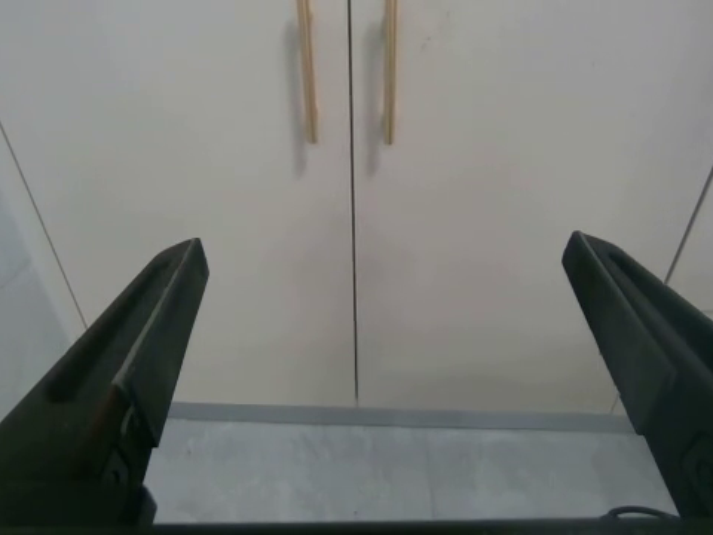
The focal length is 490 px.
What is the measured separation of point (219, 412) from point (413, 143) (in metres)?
0.61

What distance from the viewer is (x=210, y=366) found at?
30.17 inches

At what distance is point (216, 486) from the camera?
0.80 metres

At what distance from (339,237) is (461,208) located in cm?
15.5

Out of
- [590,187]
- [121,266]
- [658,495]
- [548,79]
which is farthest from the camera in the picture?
[658,495]

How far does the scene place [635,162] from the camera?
552 mm

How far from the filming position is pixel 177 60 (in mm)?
509

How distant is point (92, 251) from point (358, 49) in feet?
1.44

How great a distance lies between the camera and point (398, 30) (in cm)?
48.5

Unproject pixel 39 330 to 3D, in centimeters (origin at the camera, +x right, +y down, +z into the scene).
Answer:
(-44.4, 8.9, 67.3)

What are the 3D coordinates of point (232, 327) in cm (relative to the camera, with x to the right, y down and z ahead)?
(-18.3, 8.9, 71.8)

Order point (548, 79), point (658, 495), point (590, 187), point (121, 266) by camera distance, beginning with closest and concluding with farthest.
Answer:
point (548, 79)
point (590, 187)
point (121, 266)
point (658, 495)

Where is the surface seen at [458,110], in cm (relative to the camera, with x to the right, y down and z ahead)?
(11.0, -16.9, 52.7)

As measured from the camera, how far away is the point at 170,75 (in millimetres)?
518

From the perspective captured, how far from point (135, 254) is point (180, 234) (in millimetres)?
76

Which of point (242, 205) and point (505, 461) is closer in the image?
point (242, 205)

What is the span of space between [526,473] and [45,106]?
34.19 inches

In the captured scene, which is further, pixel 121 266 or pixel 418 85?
pixel 121 266

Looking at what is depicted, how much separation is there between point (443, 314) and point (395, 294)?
7.6 cm

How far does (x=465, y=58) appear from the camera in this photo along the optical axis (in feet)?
1.63

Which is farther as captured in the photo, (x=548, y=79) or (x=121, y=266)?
(x=121, y=266)

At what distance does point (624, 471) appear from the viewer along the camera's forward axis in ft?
2.66

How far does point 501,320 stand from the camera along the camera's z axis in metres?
0.69
